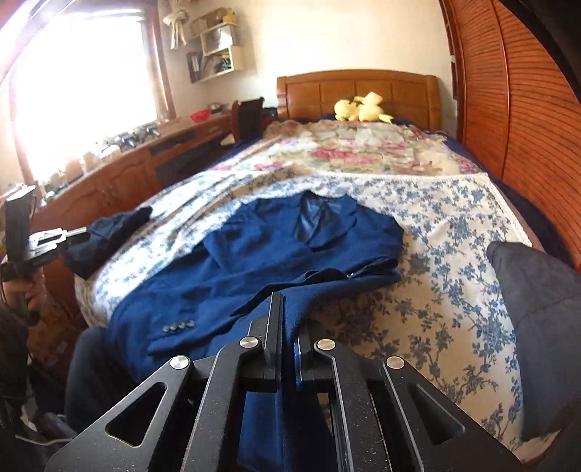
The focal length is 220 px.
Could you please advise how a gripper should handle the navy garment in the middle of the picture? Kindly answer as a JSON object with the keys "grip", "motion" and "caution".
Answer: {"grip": "pinch a fold of the fabric gently", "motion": "lift slowly, then lay it flat", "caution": "avoid pulling hard on the buttons or seams"}
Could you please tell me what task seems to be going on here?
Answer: Handling clothes on a bed
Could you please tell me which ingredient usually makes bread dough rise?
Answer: Yeast
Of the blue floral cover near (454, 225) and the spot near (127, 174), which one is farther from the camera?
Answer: spot near (127, 174)
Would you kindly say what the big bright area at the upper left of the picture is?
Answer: A window
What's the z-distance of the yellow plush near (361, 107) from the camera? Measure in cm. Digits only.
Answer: 142.9
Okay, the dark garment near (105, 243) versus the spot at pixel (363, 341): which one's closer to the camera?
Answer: spot at pixel (363, 341)
